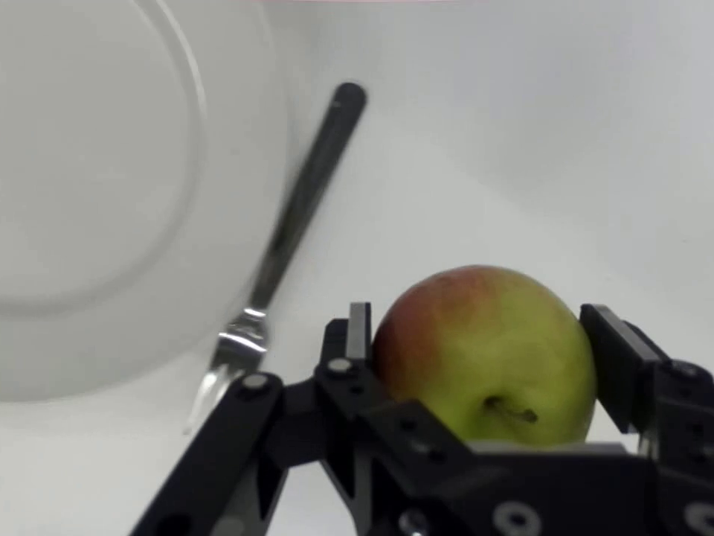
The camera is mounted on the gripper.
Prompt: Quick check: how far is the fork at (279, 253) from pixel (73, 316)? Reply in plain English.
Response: The distance from the fork at (279, 253) to pixel (73, 316) is 0.104 metres.

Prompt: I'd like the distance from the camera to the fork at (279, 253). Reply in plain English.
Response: The fork at (279, 253) is at a depth of 0.256 metres.

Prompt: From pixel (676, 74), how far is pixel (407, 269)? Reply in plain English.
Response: The direct distance between pixel (676, 74) and pixel (407, 269) works out to 0.159 metres.

